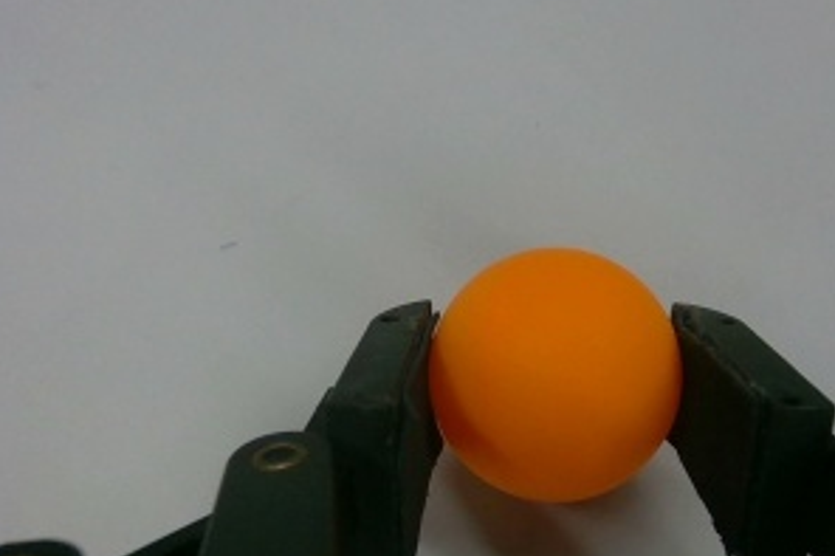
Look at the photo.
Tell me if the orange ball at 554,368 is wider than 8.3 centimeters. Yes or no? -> no
